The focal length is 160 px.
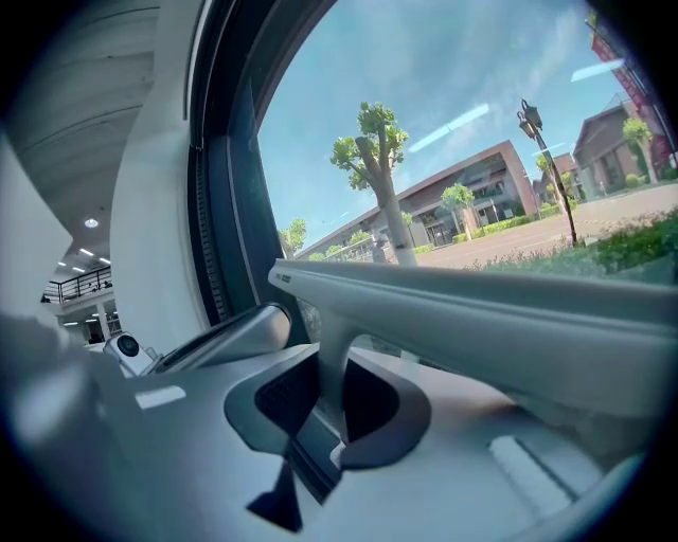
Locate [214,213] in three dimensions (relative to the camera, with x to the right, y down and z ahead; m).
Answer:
(-0.291, -0.133, 0.323)

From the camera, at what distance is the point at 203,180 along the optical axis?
0.317m

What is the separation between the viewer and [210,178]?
12.70 inches

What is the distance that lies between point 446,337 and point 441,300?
0.014 meters

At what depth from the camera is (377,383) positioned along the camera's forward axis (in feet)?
0.220

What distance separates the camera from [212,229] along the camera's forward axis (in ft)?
1.053

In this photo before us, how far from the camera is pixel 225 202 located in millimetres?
340

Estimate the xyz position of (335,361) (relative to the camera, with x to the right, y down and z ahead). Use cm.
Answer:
(0.0, 5.4, 8.4)

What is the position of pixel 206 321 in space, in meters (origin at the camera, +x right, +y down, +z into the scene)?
(-0.321, 0.133, 0.325)

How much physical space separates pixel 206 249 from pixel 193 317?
0.564 feet

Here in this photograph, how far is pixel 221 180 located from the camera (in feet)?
1.116

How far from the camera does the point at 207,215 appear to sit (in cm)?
31.7

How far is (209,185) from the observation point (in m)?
0.323

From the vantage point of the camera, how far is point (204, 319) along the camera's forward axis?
324mm
